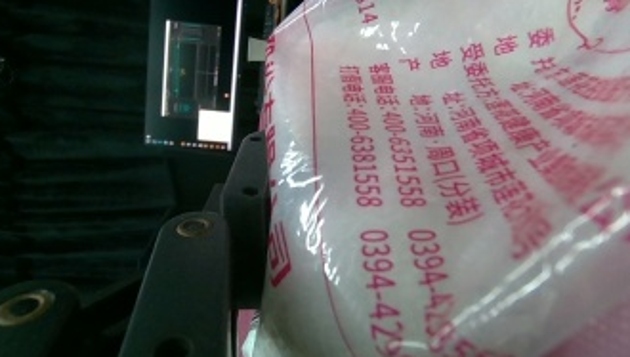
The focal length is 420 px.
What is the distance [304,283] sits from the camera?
0.076m

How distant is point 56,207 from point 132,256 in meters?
0.484

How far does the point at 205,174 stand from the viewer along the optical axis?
2181 millimetres

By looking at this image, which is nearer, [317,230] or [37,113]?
[317,230]

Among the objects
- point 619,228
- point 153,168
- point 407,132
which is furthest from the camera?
point 153,168

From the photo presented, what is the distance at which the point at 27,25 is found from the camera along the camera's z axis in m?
2.010

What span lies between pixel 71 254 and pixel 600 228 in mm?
2689

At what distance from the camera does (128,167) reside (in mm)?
2233

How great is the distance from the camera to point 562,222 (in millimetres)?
68

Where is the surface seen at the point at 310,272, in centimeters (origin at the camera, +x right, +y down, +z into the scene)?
(-0.1, 1.7, 7.7)

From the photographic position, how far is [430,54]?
0.139m

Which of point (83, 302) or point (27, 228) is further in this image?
point (27, 228)

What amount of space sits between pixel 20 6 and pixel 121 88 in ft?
1.951

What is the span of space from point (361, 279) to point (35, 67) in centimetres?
251.4

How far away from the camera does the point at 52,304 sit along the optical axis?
0.062 m

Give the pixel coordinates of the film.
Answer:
(504,153)

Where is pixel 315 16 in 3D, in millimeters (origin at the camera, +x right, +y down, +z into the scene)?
(0, -64, 162)

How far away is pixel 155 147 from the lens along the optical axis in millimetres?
1952
